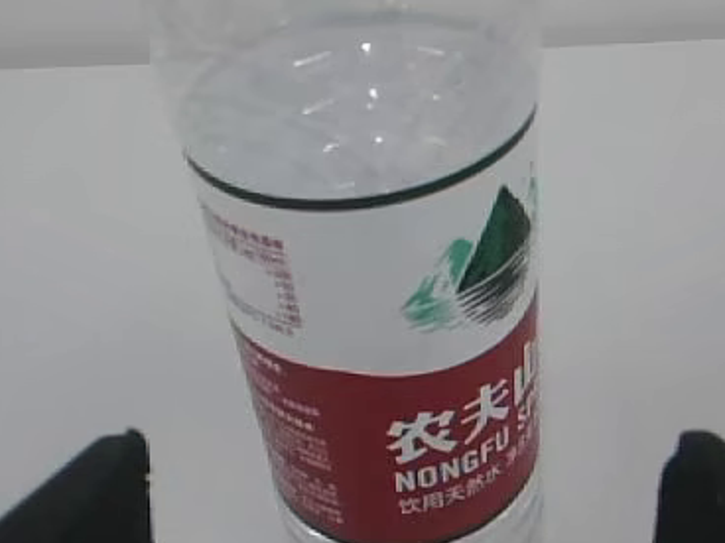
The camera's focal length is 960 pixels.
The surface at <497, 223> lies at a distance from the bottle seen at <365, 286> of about 2.4 centimeters.
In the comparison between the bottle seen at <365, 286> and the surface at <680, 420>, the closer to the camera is the bottle seen at <365, 286>.
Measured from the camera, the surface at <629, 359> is 28.1 centimeters away.
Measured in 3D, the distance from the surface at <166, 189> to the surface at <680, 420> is 21.4 centimeters.
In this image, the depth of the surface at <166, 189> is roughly 37.9 centimeters.
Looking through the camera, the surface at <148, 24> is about 45.9 centimeters away.
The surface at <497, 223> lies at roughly 15.8 centimeters from the camera.
